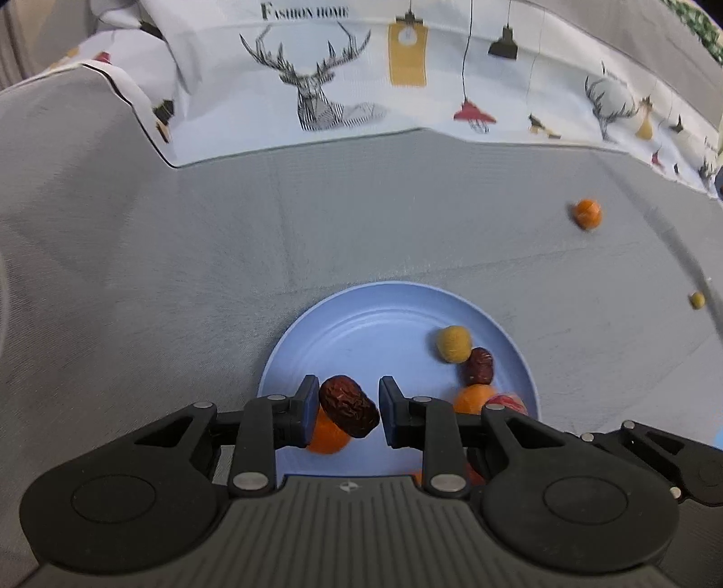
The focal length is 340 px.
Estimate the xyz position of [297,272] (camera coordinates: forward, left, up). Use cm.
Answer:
(28.1, 4.6, 2.5)

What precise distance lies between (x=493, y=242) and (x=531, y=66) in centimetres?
39.5

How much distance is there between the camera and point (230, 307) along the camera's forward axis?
0.254 meters

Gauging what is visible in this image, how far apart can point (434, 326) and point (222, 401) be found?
16.6cm

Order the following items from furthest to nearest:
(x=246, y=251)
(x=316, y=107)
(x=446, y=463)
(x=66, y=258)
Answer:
(x=316, y=107), (x=246, y=251), (x=66, y=258), (x=446, y=463)

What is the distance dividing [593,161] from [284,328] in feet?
1.913

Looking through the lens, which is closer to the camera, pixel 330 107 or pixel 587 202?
pixel 587 202

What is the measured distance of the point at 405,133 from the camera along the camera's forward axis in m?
0.402

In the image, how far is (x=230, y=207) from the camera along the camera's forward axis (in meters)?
0.313

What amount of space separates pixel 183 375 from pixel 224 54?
408 millimetres

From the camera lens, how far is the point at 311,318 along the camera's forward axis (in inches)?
9.18

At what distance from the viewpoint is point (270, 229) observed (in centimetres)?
30.4

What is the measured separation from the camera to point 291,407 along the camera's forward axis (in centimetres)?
10.5

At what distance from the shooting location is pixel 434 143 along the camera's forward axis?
399mm

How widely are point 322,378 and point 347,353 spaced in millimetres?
26

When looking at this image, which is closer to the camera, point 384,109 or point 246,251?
point 246,251

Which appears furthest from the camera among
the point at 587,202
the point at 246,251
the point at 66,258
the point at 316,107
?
the point at 316,107

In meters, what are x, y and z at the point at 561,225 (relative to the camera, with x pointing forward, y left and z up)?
(0.351, -0.261, 0.095)

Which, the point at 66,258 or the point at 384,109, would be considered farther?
the point at 384,109

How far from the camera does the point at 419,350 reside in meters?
0.246

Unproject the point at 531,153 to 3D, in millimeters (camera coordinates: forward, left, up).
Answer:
(424, -275, 226)

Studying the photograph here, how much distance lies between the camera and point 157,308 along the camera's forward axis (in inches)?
9.30

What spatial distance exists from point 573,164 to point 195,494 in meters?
0.600
